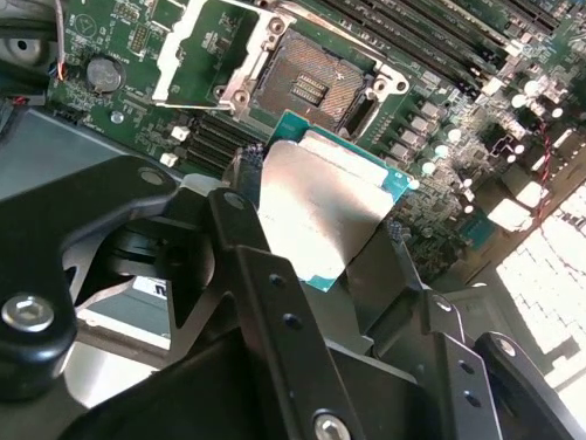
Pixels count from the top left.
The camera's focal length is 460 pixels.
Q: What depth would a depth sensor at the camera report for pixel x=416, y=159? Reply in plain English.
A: Maybe 31.0 cm.
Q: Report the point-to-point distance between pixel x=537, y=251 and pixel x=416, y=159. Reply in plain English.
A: I'd say 9.4 cm.
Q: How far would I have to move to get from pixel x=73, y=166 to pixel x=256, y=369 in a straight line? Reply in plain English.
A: approx 23.6 cm
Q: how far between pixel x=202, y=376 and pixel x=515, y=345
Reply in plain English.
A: It comes to 8.7 cm.
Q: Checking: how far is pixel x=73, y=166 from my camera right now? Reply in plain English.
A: Estimated at 26.5 cm.
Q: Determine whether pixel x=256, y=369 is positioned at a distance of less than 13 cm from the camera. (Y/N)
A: Y.
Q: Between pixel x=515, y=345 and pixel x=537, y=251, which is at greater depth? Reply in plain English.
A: That's pixel x=537, y=251.
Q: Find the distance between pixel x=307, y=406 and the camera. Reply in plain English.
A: 6.3 cm from the camera.
